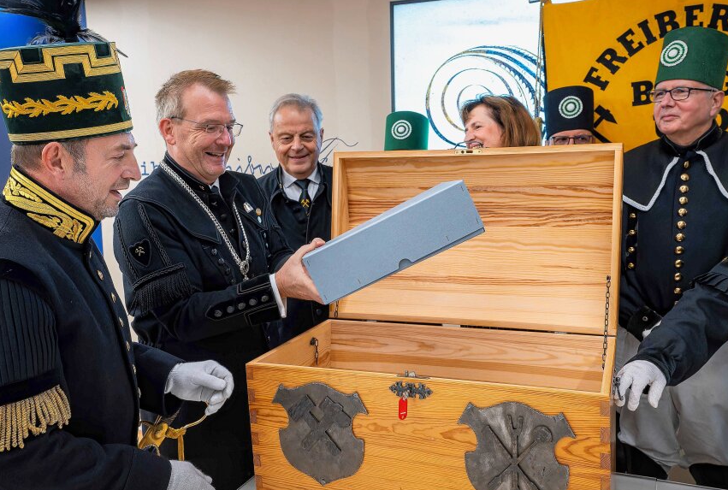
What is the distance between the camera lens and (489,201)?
1.72 metres

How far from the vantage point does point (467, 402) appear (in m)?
1.16

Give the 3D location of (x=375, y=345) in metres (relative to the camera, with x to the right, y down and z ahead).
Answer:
(0.03, 0.29, 1.84)

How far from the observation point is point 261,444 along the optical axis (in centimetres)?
133

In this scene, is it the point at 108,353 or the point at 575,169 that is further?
the point at 575,169

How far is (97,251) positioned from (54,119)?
0.32 m

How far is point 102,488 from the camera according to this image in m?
0.96

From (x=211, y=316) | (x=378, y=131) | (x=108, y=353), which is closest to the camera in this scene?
(x=108, y=353)

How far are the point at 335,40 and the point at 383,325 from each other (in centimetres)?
220

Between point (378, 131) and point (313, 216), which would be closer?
point (313, 216)

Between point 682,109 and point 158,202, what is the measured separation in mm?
1654

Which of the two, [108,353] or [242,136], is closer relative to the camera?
[108,353]

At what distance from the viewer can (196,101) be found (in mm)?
1721

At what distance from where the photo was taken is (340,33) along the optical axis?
3513mm

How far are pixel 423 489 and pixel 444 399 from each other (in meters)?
0.18

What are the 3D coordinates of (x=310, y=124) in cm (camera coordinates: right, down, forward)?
(-22, -50, 263)

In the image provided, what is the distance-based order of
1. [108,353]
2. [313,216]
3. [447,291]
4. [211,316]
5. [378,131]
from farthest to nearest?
[378,131] > [313,216] > [447,291] > [211,316] > [108,353]

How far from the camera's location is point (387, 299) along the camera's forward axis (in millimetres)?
1848

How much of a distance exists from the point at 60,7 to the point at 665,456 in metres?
2.17

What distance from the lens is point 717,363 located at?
77.2 inches

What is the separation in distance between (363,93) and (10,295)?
2.80 m

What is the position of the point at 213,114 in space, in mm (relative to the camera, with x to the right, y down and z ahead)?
(-411, -357, 1727)

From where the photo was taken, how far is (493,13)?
3193 mm
